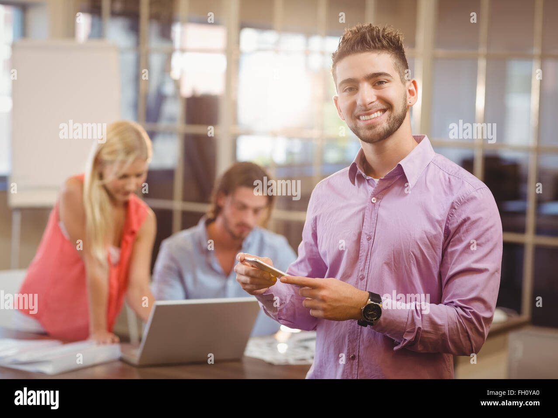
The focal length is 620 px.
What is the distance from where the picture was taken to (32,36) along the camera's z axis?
468 centimetres

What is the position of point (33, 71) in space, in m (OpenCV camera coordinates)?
(-1.65, -0.92, 4.14)

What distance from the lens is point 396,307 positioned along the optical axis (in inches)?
53.6

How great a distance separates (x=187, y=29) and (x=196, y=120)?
614 millimetres

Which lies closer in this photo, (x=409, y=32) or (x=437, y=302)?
(x=437, y=302)

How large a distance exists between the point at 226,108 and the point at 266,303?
2.71 metres

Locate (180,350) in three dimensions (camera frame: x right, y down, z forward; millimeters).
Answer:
(-313, 451, 1968)

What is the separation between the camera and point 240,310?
6.39ft

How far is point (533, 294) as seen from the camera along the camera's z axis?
3.27 m

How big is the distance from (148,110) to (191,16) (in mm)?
737

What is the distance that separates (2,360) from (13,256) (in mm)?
2739

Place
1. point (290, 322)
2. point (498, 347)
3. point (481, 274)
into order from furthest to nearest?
point (498, 347), point (290, 322), point (481, 274)

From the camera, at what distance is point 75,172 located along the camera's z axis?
13.9 ft

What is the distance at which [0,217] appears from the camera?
459 cm

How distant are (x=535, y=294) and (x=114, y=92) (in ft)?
9.64

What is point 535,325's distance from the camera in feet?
11.0

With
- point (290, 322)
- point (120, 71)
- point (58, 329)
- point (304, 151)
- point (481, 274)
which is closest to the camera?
point (481, 274)

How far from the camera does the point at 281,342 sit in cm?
231

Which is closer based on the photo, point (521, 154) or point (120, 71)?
point (521, 154)

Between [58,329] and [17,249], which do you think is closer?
[58,329]

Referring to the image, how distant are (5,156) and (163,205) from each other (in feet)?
4.21

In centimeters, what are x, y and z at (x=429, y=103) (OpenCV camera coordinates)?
(83, -59, 342)

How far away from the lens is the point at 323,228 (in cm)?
158
